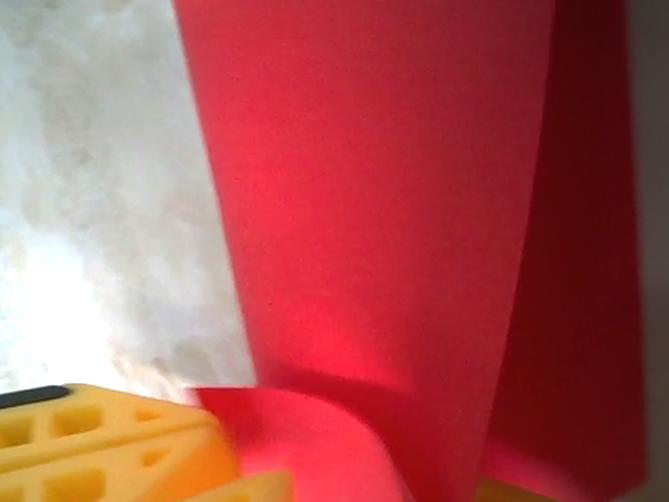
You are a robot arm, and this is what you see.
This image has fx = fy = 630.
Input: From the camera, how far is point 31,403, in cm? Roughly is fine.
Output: Approximately 14 centimetres
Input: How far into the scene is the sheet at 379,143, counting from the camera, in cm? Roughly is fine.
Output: Approximately 10 centimetres
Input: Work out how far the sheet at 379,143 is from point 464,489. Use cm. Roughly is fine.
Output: Approximately 5 centimetres
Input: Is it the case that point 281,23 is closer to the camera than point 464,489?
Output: No
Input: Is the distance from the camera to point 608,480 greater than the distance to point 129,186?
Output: No
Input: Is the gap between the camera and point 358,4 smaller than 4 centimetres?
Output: No
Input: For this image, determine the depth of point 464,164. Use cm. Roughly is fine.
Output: Approximately 9 centimetres
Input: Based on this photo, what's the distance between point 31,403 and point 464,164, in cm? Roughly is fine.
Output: Approximately 11 centimetres
